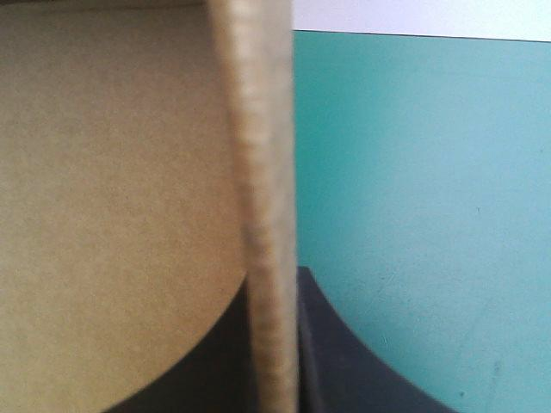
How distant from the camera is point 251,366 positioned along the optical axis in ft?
0.24

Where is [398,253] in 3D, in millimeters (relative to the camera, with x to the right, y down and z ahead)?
(125, 68, 432)

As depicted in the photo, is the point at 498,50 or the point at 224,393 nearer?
the point at 224,393

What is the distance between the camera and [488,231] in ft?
1.35

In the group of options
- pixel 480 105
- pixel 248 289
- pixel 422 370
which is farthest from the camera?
pixel 480 105

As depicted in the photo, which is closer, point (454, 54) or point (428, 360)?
point (428, 360)

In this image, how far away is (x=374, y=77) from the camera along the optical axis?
20.70 inches

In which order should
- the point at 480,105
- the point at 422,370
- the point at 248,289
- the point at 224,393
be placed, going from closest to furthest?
the point at 224,393 → the point at 248,289 → the point at 422,370 → the point at 480,105

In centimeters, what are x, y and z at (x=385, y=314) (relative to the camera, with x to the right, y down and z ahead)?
(10.7, 12.4, 41.3)

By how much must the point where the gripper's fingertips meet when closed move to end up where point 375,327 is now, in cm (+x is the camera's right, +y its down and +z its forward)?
(9.6, 10.4, 28.9)

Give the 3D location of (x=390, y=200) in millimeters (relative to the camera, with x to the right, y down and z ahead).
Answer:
(124, 15, 457)

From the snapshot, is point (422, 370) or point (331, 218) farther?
point (331, 218)

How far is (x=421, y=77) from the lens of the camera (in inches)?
19.86

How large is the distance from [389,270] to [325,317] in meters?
0.36

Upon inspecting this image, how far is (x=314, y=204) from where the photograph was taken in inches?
18.98

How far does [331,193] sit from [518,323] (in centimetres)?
21.5

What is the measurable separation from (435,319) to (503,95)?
251mm

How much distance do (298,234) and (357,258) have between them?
70 mm

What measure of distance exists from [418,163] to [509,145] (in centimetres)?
8.9

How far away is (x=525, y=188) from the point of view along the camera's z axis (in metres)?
0.42

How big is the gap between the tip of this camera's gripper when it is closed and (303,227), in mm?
354

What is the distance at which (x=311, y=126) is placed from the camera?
1.726 feet

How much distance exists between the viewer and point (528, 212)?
1.343ft

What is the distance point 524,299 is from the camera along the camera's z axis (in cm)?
38.1

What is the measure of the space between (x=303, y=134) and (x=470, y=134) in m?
0.19

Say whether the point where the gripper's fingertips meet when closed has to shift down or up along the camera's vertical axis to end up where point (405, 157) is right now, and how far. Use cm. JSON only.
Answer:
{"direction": "up", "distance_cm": 6.4}

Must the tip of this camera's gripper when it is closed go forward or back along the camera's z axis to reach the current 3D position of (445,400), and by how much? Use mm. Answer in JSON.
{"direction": "forward", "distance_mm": 249}
